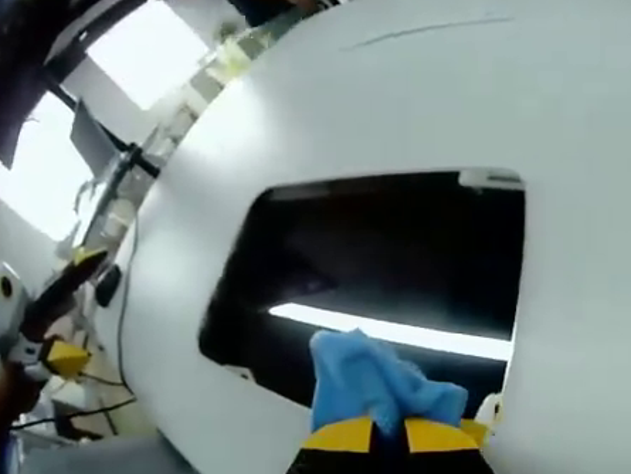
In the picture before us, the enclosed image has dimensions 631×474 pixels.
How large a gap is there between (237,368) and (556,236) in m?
0.216

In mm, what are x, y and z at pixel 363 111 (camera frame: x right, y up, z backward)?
(43, 127, -281)

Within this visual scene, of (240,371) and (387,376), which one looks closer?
(387,376)

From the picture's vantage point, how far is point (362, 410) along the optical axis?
101 mm

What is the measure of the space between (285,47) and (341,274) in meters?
0.796

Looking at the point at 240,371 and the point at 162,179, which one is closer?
the point at 240,371

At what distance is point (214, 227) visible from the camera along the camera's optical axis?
1.061 feet

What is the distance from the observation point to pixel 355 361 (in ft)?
0.371

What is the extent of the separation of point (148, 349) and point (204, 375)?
13.7 cm

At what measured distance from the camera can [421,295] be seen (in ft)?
0.468

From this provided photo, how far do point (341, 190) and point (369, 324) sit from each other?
0.355 ft

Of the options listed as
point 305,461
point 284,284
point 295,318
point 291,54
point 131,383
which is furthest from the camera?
point 291,54

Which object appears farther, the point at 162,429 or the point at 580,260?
the point at 162,429

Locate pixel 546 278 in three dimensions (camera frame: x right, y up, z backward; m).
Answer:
(0.110, -0.017, -0.112)

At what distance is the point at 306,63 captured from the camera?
0.499 meters

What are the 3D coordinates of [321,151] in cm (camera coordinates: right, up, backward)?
(0.3, 8.2, -27.9)

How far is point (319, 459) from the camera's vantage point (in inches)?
2.65

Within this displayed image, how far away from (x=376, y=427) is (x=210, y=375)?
16.5 cm

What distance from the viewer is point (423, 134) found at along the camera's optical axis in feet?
0.707

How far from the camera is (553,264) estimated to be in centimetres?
11.3

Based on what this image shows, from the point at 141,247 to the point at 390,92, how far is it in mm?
474

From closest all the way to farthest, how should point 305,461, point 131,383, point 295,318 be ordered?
1. point 305,461
2. point 295,318
3. point 131,383

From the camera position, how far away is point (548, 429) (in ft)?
0.253
